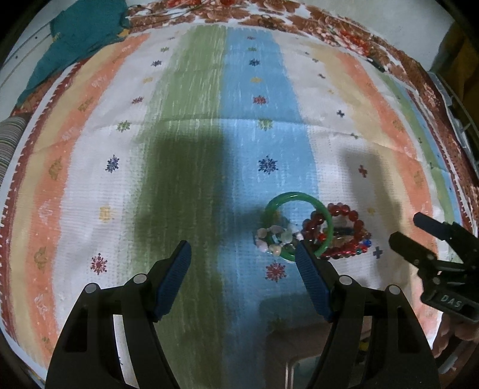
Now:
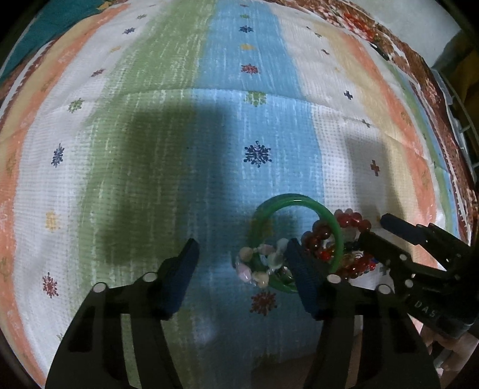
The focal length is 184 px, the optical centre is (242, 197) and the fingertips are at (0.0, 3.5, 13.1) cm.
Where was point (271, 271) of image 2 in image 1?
[283, 244]
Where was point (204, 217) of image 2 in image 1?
[232, 207]
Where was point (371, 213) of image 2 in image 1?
[360, 206]
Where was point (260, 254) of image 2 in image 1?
[272, 234]
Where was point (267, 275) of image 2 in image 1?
[279, 246]
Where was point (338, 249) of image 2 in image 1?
[329, 231]
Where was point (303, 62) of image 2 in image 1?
[301, 88]
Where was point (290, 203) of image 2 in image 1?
[293, 199]
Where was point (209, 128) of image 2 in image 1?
[233, 147]
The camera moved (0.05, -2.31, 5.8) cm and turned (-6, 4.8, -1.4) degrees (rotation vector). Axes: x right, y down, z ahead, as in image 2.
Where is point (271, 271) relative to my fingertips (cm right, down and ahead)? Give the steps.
Match in image 1: (283, 244)
Lens distortion: small
Without the rotation = (283, 244) rotated by (6, -4.8, 1.4) degrees = (266, 224)
Disparity in y = 224 - 271 = -47 px
Pixels from centre = 224 - 197 = 27 px
Depth = (focal length * move down - pixels from centre * move ahead) / disparity = (184 * (-2.31) - 27 * 5.8) / (-47) = (-425.04 - 156.6) / (-47) = -581.64 / (-47) = 12.4 cm
Right of the camera ~ 2.1 cm
Down from the camera ~ 5.3 cm
From the fingertips = (right, down, depth) - fingertips = (2.1, 5.3, 12.4) - (0.0, 3.5, 13.1) = (2.1, 1.8, -0.7) cm
If I closed now, would that point be between the fingertips? maybe
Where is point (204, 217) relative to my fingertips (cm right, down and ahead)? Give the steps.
Match in image 1: (232, 207)
Lens distortion: small
Without the rotation = (232, 207) rotated by (6, -4.8, 1.4) degrees = (216, 187)
Disparity in y = 187 - 217 = -30 px
Pixels from centre = 187 - 197 = -10 px
Depth = (focal length * move down - pixels from centre * move ahead) / disparity = (184 * (-2.31) - (-10) * 5.8) / (-30) = (-425.04 - (-58)) / (-30) = -367.04 / (-30) = 12.2 cm
Right of the camera = (x - centre x) * depth / focal length = (204 - 242) * 12.2 / 184 = -2.5 cm
Down from the camera = (y - centre y) * depth / focal length = (217 - 197) * 12.2 / 184 = 1.3 cm
From the fingertips = (right, down, depth) - fingertips = (-2.5, 1.3, 12.2) - (0.0, 3.5, 13.1) = (-2.5, -2.2, -0.9) cm
If I closed now, would that point be between the fingertips? no
